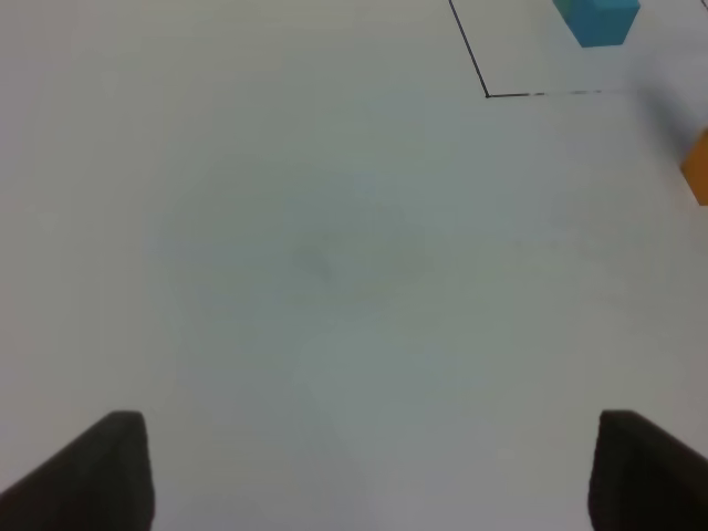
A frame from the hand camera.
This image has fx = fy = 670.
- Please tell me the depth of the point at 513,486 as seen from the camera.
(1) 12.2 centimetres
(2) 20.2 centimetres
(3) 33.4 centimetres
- 3
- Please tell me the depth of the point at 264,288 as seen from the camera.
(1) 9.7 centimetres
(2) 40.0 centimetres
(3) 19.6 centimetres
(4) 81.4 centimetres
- 2
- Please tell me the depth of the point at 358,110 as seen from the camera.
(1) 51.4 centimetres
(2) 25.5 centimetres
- 1
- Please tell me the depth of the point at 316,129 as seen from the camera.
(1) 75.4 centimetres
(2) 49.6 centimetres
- 2
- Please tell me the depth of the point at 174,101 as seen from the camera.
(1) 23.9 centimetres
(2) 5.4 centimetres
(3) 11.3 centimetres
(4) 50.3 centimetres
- 4
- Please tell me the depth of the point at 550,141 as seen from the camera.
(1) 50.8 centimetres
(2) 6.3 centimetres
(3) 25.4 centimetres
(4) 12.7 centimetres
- 1
